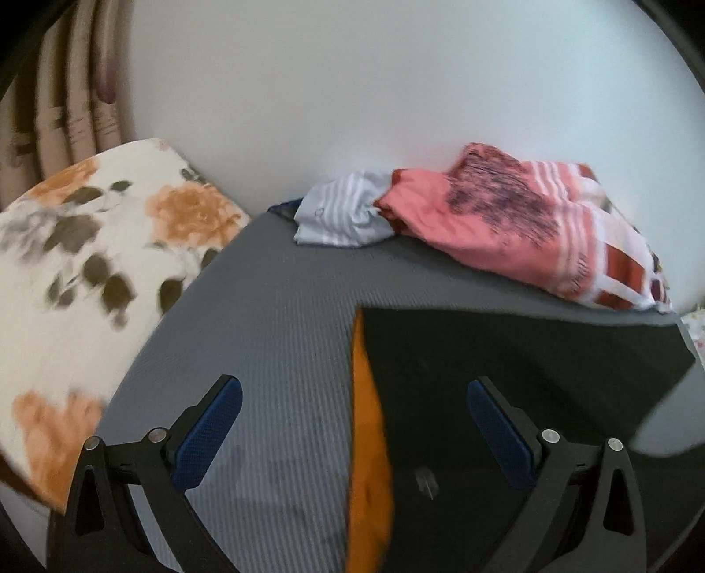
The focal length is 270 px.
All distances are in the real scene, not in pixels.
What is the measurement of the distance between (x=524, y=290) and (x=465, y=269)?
97mm

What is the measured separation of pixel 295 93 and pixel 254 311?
365 millimetres

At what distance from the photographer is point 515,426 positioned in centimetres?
7.1

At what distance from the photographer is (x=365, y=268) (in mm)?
353

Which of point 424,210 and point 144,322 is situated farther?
point 424,210

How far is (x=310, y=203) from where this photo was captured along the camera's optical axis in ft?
1.302

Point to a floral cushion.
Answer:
(88, 264)

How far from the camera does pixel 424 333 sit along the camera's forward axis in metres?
0.245

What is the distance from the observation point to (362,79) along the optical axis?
1.117ft

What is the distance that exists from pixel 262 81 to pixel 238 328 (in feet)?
1.352

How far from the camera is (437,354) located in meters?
0.227

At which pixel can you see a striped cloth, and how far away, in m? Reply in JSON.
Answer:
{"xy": [344, 216], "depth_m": 0.364}

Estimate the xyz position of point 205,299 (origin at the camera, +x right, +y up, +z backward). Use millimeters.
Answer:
(-178, -2, -290)

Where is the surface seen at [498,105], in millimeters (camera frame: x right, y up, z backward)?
(244, 331, -337)

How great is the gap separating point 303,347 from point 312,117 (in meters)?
0.374

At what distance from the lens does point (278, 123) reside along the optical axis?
391 mm

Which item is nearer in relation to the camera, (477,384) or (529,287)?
(477,384)

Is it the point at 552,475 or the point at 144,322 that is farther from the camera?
the point at 144,322

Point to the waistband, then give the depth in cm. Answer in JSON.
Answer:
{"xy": [369, 455], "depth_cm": 15.9}

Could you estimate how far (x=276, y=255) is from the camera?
1.189ft
